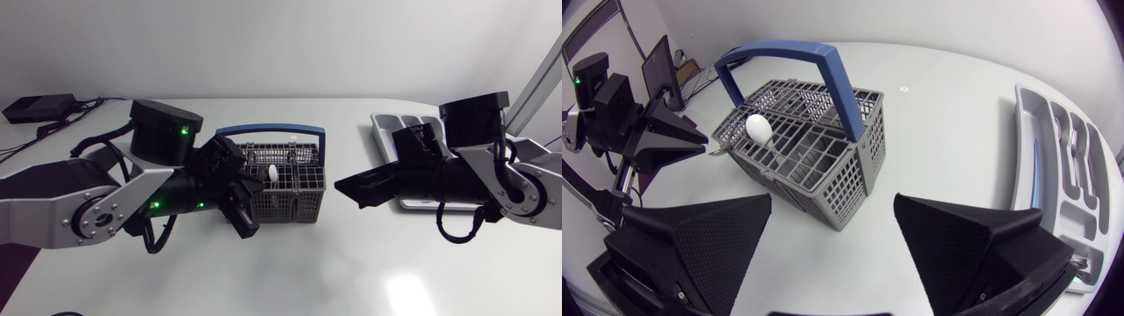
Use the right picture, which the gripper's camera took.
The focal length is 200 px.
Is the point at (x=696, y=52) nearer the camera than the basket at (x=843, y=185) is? No
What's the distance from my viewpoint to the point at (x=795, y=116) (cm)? 23.5cm, roughly.
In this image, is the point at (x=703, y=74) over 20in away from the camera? Yes
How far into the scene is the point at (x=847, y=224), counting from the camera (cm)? Approximately 25.6cm.
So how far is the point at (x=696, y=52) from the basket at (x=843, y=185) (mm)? It comes to 2234mm.
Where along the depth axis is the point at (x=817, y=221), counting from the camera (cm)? 26.8cm, roughly.
